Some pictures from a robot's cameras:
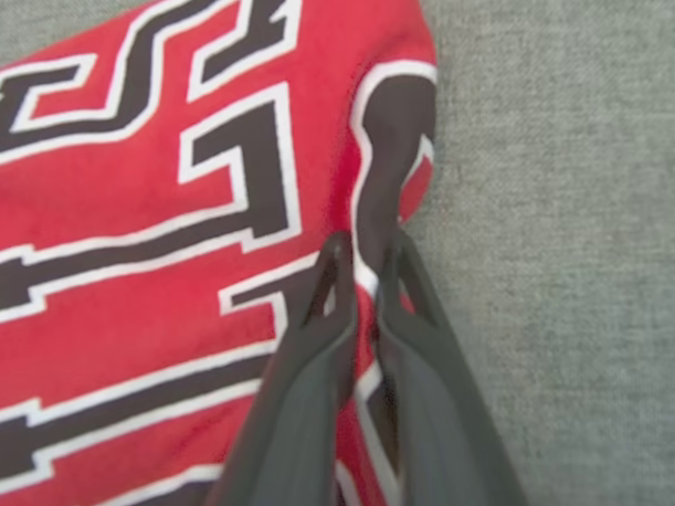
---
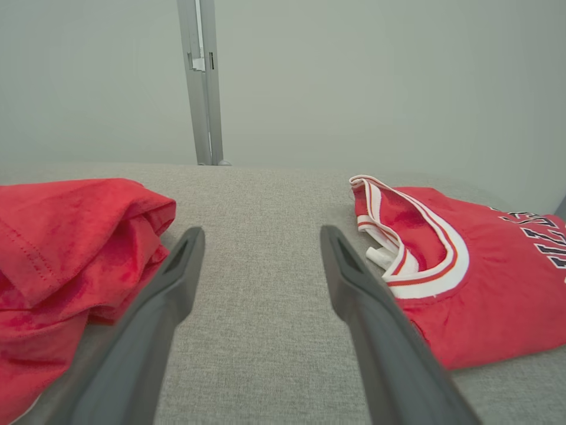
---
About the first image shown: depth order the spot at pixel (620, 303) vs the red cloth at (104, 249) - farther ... The red cloth at (104, 249).
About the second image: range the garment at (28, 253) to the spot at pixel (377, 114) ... 67.7 centimeters.
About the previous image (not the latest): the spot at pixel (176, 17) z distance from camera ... 11.4 centimeters.
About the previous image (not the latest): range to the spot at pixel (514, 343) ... 9.6 centimeters.
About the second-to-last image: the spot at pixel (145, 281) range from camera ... 11.2 centimeters.
